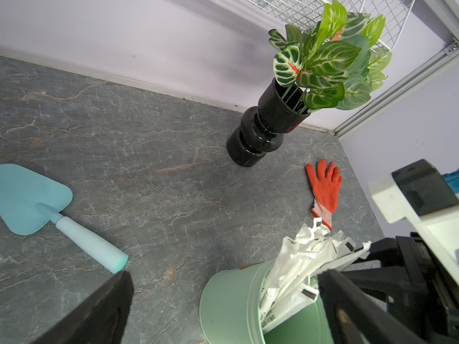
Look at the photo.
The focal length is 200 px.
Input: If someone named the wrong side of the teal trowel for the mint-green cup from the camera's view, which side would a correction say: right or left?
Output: Right
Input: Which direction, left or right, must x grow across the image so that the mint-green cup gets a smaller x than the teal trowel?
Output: Left
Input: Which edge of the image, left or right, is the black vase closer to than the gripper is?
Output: Right
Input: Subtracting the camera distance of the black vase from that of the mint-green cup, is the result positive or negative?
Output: Negative
